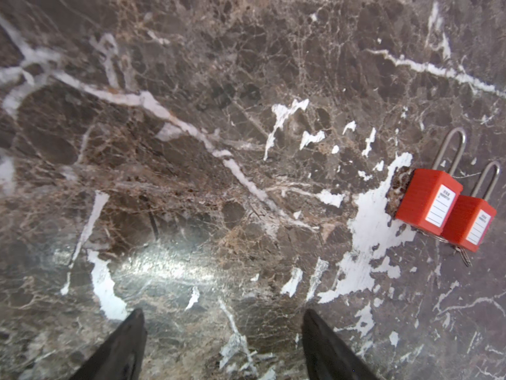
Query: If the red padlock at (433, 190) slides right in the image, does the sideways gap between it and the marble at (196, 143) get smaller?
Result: No.
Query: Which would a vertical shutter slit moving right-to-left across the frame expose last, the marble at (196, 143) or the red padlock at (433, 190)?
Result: The marble.
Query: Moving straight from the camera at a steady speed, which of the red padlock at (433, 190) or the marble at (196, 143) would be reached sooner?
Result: The marble.
